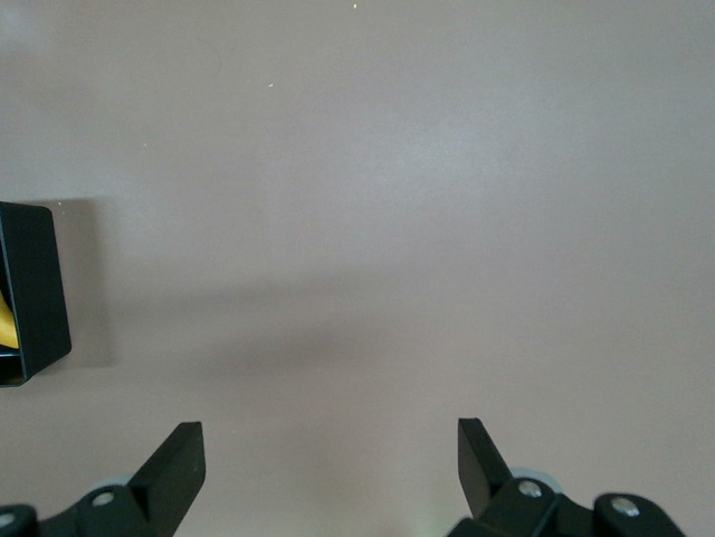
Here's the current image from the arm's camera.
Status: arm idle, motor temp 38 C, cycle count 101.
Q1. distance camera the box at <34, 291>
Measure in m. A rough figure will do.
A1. Roughly 0.56 metres

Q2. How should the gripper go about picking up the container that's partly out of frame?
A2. Move the camera over until the whole container is in view, then pinch one of its walls.

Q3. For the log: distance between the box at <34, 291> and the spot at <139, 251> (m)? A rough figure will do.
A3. Roughly 0.14 metres

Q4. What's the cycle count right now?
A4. 101 cycles

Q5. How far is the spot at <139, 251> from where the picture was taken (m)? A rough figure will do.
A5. Roughly 0.63 metres

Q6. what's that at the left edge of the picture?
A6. a black open container, partly cut off

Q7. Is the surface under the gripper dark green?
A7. No, the surface is a plain light grey.

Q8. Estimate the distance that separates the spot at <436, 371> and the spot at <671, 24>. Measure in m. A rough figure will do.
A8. Roughly 0.57 metres

